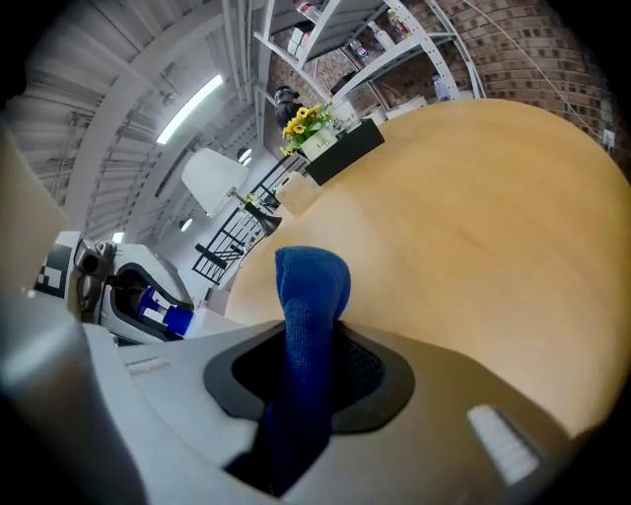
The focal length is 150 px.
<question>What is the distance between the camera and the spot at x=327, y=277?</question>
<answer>93 millimetres.</answer>
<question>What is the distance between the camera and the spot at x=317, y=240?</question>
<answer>282 millimetres.</answer>
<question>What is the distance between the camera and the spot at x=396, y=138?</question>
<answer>323 millimetres.</answer>
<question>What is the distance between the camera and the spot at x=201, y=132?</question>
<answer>2327 millimetres.</answer>
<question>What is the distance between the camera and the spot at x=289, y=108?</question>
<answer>1158 millimetres.</answer>
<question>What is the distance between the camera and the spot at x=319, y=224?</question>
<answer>316 millimetres.</answer>
